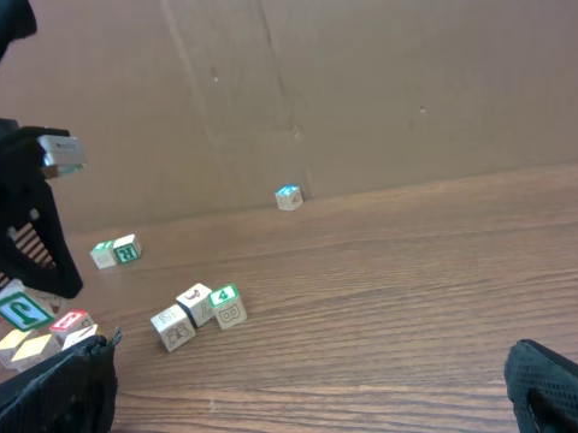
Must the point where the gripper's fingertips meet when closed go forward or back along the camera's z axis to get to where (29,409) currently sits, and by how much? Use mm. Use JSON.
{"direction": "back", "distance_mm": 27}

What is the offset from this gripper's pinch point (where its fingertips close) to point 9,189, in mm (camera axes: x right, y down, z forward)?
(-172, -50, 147)

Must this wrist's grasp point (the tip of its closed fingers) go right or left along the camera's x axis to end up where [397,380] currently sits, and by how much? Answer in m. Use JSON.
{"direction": "right", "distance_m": 0.076}

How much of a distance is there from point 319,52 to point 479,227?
32.1cm

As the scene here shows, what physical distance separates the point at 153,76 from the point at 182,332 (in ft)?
1.376

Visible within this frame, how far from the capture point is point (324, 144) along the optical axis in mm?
607

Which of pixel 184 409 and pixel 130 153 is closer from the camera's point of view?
pixel 184 409

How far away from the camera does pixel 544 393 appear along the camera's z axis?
3.05 inches

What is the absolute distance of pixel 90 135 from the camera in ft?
2.352

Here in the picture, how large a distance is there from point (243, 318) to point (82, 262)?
0.392m

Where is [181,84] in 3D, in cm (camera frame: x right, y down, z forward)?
(-16.6, -20.6, 62.2)

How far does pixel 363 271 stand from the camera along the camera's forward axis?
0.431m

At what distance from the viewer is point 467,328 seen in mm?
318

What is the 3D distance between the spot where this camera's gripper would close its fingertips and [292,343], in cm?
28.1

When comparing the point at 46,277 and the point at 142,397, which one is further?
the point at 142,397

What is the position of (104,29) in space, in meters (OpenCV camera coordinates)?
(-0.280, -0.285, 0.614)

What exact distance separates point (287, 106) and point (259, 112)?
4.6cm

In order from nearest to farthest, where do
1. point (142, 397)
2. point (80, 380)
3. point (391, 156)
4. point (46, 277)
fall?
point (80, 380), point (46, 277), point (142, 397), point (391, 156)

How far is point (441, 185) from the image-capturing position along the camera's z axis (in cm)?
56.6

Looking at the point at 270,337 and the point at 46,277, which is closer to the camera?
the point at 46,277

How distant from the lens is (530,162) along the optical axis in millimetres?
538

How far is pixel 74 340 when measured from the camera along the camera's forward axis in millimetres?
412

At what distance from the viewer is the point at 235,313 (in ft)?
1.344

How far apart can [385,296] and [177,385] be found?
21.0 cm

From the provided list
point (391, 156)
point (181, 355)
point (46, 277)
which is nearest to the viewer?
point (46, 277)

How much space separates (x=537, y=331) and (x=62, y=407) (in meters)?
0.328

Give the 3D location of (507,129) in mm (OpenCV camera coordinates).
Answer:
(309, -124, 526)
